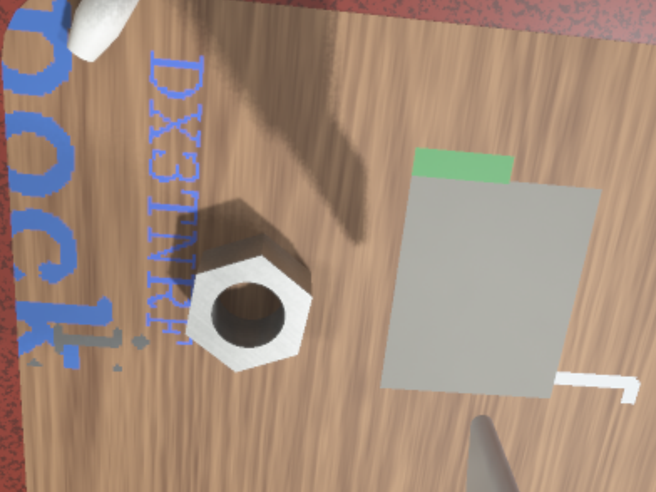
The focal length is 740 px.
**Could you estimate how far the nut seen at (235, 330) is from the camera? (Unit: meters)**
0.172

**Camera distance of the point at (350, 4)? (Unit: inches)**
6.0

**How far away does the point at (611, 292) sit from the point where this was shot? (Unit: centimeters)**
18.0

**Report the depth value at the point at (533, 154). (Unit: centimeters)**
16.6

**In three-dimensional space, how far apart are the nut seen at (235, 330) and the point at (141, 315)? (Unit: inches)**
0.9

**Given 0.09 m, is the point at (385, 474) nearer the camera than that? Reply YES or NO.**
NO

